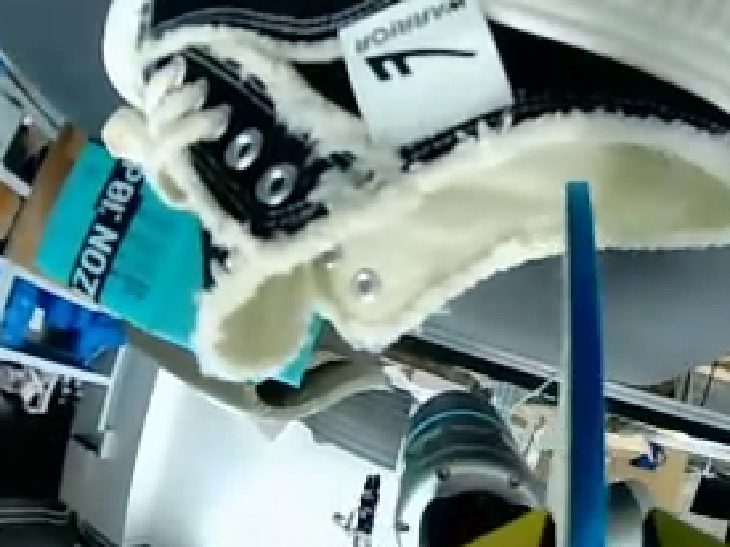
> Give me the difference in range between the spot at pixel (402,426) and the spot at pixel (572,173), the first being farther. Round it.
295 cm
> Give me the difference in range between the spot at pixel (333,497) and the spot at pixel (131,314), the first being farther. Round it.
294 cm
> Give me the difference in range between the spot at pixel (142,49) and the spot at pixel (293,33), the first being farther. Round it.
3 cm
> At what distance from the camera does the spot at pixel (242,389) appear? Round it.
194 cm
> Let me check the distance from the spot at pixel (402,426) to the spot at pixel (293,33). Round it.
312 cm
